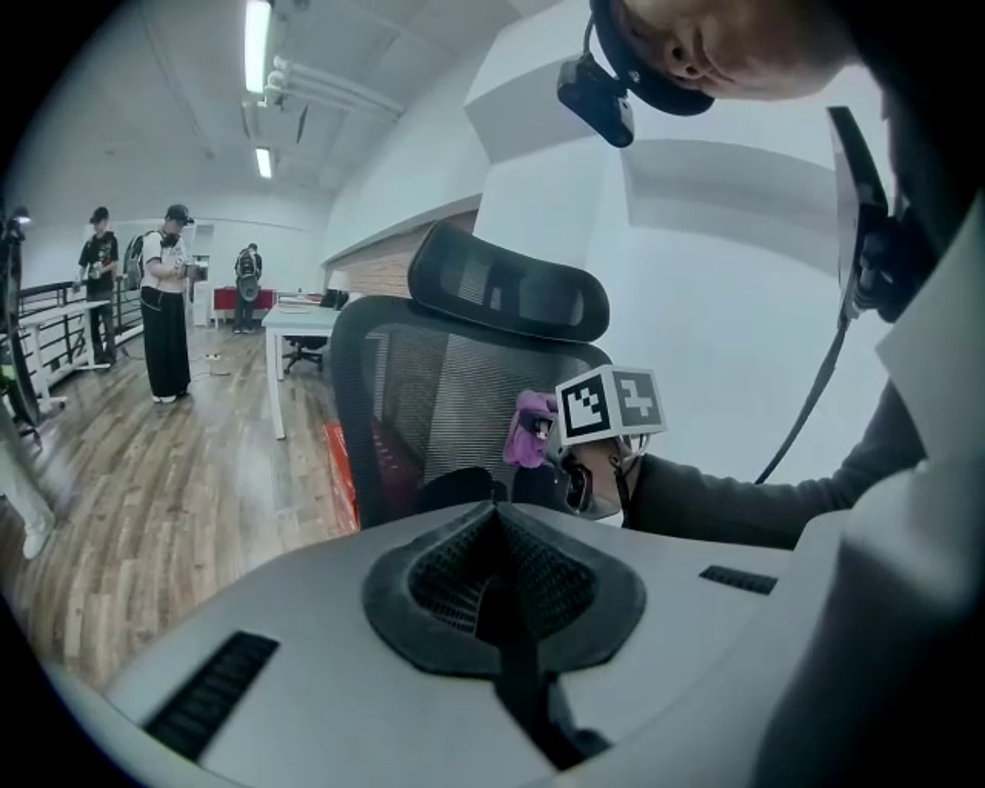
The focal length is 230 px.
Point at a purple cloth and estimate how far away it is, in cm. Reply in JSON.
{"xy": [525, 447], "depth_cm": 35.1}
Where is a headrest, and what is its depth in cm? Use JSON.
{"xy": [473, 280], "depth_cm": 34.3}
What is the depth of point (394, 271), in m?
1.52
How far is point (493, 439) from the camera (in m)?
0.39
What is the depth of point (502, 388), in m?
0.40
